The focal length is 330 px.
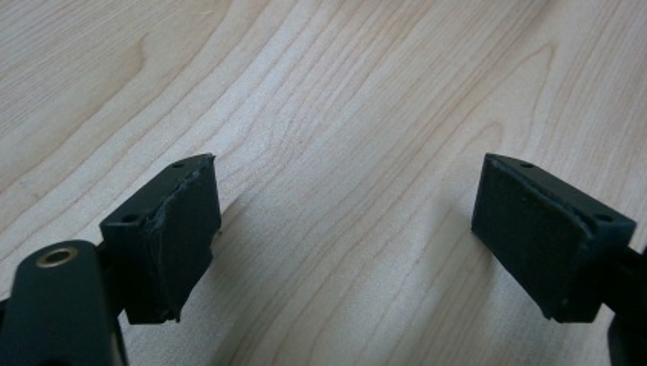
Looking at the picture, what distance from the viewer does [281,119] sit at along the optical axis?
0.116 meters

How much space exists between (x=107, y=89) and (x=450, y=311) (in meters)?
0.138

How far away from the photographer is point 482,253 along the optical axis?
0.317 ft

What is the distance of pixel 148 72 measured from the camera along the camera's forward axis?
12.5cm

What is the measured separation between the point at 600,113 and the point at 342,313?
4.56 inches

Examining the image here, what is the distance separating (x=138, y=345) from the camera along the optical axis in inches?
3.38

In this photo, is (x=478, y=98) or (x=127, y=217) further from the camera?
(x=478, y=98)

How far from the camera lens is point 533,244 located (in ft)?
0.216

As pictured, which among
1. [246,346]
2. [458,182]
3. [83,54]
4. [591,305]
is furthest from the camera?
[83,54]

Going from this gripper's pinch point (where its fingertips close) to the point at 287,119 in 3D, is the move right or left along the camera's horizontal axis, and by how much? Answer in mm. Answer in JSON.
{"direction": "left", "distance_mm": 23}

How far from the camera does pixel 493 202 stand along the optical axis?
0.079 metres

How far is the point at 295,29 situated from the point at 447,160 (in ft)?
0.264

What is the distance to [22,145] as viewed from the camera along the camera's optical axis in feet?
0.364

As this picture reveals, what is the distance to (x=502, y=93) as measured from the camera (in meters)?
0.121

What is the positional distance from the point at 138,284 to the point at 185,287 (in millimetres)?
11

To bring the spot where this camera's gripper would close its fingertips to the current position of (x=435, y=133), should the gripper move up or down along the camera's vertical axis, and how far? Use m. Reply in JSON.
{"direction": "up", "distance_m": 0.024}

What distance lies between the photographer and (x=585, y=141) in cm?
11.3

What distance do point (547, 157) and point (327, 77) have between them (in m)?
0.081

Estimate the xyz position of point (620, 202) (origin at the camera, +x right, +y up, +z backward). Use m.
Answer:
(0.094, -0.006, -0.103)

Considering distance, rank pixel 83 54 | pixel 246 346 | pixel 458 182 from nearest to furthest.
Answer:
pixel 246 346, pixel 458 182, pixel 83 54

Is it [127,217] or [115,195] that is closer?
[127,217]

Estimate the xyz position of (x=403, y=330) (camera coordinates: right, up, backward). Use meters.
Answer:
(0.022, -0.039, -0.088)

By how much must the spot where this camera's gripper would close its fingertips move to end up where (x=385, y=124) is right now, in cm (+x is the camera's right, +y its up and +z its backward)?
(1.1, 2.7, -0.3)

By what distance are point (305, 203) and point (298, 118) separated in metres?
0.032

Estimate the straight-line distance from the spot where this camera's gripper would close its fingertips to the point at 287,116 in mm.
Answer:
38

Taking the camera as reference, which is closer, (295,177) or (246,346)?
(246,346)

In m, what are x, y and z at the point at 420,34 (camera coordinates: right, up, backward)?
(0.040, 0.060, -0.134)
